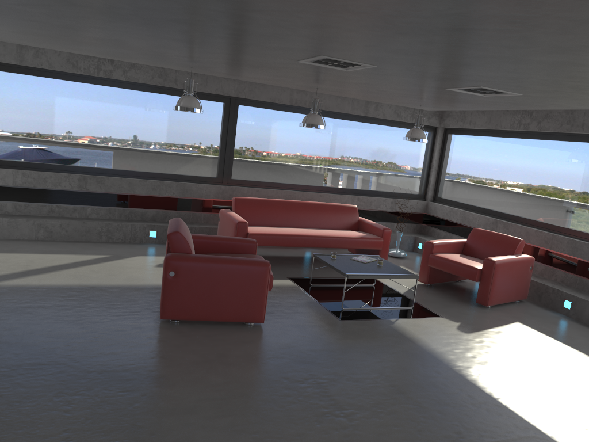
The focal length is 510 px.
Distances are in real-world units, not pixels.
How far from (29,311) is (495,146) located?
25.0ft

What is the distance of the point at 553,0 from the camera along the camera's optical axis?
2.26m

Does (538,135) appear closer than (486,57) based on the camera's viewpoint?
No

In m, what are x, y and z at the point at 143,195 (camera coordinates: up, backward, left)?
(0.41, -8.22, 2.43)

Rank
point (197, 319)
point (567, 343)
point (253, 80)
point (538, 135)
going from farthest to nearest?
1. point (538, 135)
2. point (253, 80)
3. point (567, 343)
4. point (197, 319)

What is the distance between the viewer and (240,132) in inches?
345

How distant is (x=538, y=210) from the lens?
26.5ft

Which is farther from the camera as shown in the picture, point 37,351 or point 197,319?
point 197,319

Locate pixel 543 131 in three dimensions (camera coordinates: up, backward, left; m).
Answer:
(1.38, -7.87, -3.85)

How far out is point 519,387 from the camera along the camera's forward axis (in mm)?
4467

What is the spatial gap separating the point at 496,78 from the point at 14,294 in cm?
512

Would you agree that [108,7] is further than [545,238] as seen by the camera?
No

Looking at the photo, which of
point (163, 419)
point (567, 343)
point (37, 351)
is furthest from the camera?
point (567, 343)

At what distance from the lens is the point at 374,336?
525cm

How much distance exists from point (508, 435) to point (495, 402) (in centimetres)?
50

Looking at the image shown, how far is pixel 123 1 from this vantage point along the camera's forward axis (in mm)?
3290

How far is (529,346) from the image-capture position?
5.51m

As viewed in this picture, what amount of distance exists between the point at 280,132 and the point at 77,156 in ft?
11.0

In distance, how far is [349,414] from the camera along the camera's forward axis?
3681 mm

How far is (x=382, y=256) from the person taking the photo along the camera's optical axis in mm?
8217

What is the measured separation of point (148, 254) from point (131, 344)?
313 cm

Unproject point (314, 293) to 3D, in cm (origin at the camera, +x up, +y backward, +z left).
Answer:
(-92, -648, -25)

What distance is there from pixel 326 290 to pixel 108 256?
305cm
